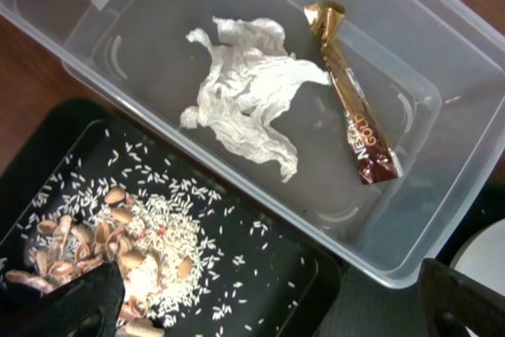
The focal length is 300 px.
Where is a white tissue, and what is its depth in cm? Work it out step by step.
Location: (254, 80)
Edges: (220, 142), (283, 28)
Apparent span = √((283 - 220)² + (142 - 28)²) = 130 px
Real span ≈ 11.3 cm
Depth = focal length · real span / apparent span = 300 · 11.3 / 130 = 26.1 cm
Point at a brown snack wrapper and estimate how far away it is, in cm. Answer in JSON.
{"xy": [379, 167], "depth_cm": 27.0}
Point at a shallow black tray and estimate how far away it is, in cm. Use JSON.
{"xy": [69, 135], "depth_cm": 26.4}
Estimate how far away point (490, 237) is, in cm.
30.1
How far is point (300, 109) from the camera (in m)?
0.290
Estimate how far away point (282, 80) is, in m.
0.246
